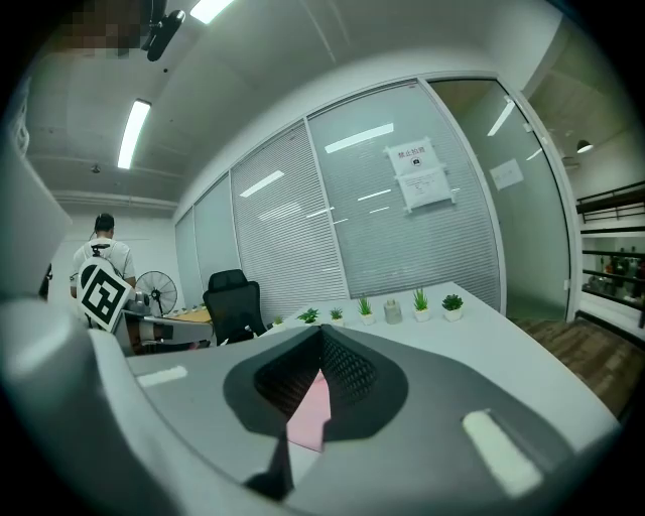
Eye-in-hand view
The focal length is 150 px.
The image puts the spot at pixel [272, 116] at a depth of 4.3 feet.
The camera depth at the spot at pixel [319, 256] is 3.8 feet.
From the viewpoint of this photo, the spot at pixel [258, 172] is 4.6 feet away.
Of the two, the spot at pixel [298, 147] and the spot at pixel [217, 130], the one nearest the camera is the spot at pixel [298, 147].
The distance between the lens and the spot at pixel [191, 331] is 0.5 feet.
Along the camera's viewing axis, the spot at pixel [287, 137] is 4.1 feet out.
